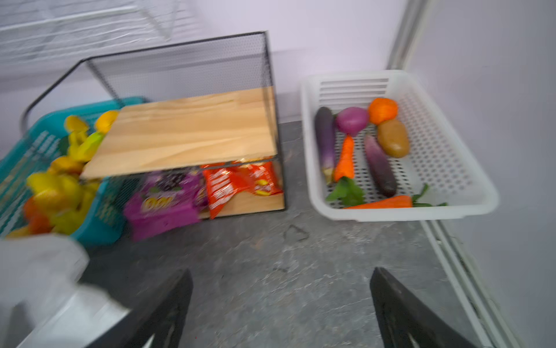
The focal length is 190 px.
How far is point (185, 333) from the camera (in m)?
0.303
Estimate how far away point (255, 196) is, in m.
0.404
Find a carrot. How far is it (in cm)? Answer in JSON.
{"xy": [344, 169], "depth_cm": 39.1}
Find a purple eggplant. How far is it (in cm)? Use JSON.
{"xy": [377, 161], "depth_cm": 39.9}
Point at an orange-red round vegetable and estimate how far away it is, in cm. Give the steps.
Location: (383, 108)
Opposite edges: (377, 97), (386, 120)
Apparent span = √((386 − 377)² + (120 − 97)²) = 25 px
Physical span ≈ 5.5 cm
Distance from the camera = focal length × physical span ÷ apparent span = 190 × 5.5 ÷ 25 = 41.8 cm
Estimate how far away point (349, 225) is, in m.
0.374
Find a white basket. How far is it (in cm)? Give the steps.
Location: (441, 163)
Opposite edges: (305, 152), (462, 141)
Apparent span = √((462 − 305)² + (152 − 141)²) = 157 px
Physical span ≈ 26.6 cm
Distance from the camera = focal length × physical span ÷ apparent span = 190 × 26.6 ÷ 157 = 32.2 cm
